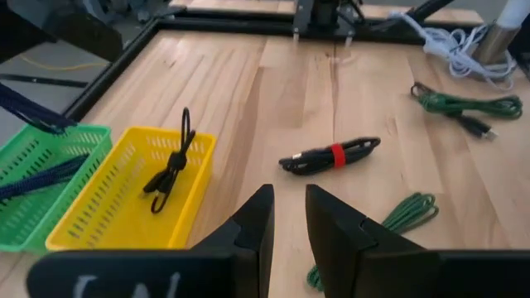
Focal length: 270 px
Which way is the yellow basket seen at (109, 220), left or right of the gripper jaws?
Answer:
left
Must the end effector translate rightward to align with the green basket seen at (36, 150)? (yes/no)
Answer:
no
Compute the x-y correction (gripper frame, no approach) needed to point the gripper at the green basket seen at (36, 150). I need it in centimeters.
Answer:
left: 30.5, down: 5.8
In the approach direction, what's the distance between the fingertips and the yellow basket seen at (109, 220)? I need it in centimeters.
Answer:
15.5
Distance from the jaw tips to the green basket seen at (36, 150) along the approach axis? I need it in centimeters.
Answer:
22.0
